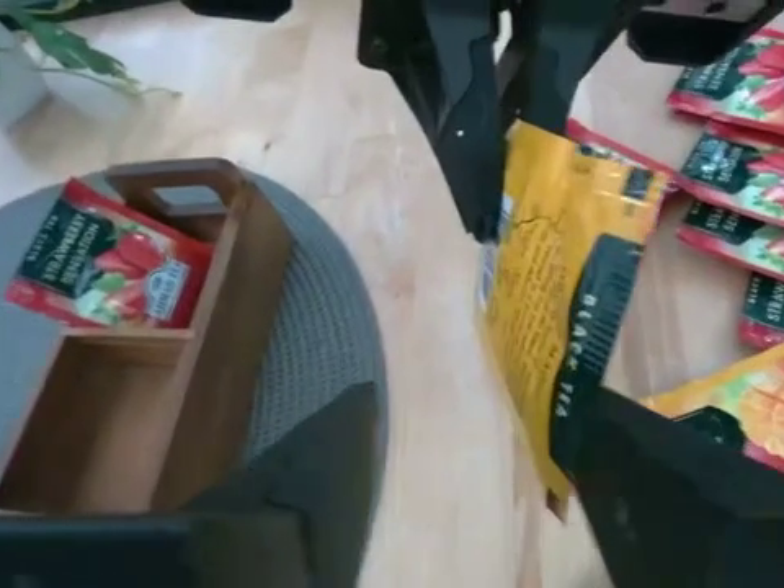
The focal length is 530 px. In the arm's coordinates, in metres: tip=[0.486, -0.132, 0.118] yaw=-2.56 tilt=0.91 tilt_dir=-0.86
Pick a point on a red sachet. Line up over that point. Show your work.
Red sachet: pixel (110, 270)
Going straight down, the gripper lands at: (493, 505)
Error right in the image ≈ -0.170 m
Error up in the image ≈ 0.102 m
Image right, in the arm's axes = (cos(yaw), sin(yaw)) = (cos(-2.56), sin(-2.56)) = (-0.836, -0.549)
Image up, in the arm's axes = (-sin(yaw), cos(yaw)) = (0.549, -0.836)
Move = error right · image right + error up · image up = -0.170 · (-0.836, -0.549) + 0.102 · (0.549, -0.836) = (0.198, 0.008) m
New position = tip + move = (0.486, -0.132) + (0.198, 0.008) = (0.684, -0.124) m
Length of the move = √(0.198² + 0.008²) = 0.198 m
Lined up already (within 0.02 m)? 0.198 ≥ 0.02, so no
